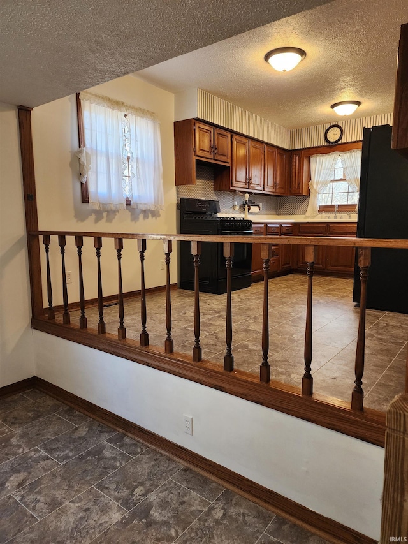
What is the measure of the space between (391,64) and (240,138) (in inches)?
82.9

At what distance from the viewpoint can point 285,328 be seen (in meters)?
3.00

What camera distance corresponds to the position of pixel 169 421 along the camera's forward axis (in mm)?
2068

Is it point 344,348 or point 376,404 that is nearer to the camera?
point 376,404

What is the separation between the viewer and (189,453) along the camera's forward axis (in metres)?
1.98

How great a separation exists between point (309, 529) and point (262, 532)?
0.20 m

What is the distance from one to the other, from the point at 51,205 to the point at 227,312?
2.22 m

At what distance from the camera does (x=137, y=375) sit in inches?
87.4

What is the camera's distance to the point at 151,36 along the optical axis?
63.9 inches

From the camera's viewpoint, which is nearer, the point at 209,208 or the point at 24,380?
the point at 24,380

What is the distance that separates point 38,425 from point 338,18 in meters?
3.71

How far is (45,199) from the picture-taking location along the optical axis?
3.16 m

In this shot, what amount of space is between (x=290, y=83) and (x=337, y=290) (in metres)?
2.66

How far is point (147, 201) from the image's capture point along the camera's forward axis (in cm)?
410

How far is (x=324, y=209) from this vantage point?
21.1 ft

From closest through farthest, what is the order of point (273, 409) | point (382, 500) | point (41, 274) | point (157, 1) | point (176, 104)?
point (382, 500), point (157, 1), point (273, 409), point (41, 274), point (176, 104)

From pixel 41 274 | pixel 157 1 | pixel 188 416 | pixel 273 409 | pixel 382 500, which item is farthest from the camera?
pixel 41 274

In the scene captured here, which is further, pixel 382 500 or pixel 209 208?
pixel 209 208

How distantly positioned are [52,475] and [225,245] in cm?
152

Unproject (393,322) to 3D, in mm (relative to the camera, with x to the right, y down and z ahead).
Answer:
(1685, 448, 3156)

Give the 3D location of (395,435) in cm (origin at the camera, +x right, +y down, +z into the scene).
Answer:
(24, 20, 44)

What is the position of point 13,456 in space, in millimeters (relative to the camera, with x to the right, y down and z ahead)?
(-1103, 1065, 2053)

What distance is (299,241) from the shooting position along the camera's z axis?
58.4 inches
